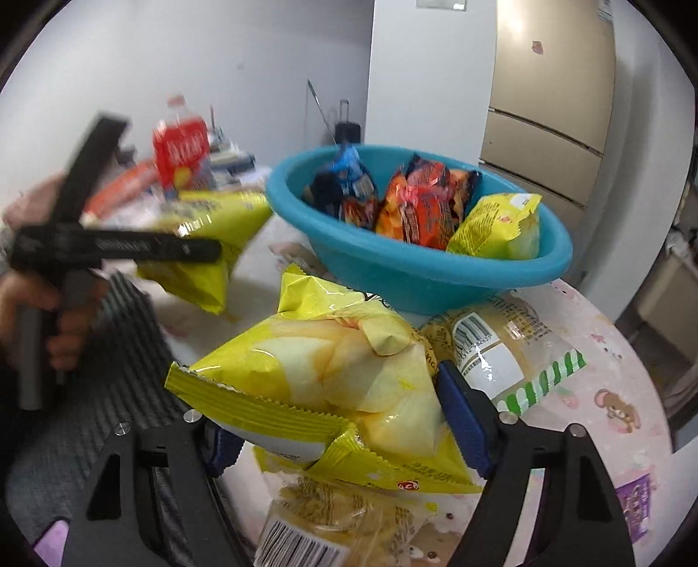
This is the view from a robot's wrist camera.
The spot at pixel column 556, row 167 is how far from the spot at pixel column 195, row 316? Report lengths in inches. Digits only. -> 48.7
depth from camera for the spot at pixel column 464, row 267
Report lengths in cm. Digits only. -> 15.0
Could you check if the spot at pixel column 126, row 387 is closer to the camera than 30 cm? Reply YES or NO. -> YES
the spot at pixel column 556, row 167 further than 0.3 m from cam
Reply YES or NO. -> YES
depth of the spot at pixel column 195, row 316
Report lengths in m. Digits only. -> 0.232
